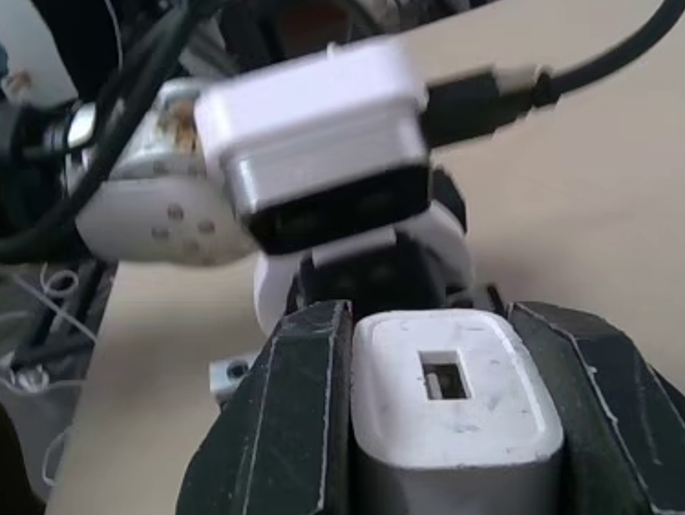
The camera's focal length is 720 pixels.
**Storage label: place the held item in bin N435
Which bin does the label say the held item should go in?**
The held item should go in bin N435.

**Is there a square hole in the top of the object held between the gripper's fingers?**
Yes, the top of the held object has a square hole in it.

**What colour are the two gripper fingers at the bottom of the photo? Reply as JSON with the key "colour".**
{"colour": "black"}

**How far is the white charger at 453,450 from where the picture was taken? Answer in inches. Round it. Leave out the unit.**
3

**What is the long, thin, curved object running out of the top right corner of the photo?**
A cable

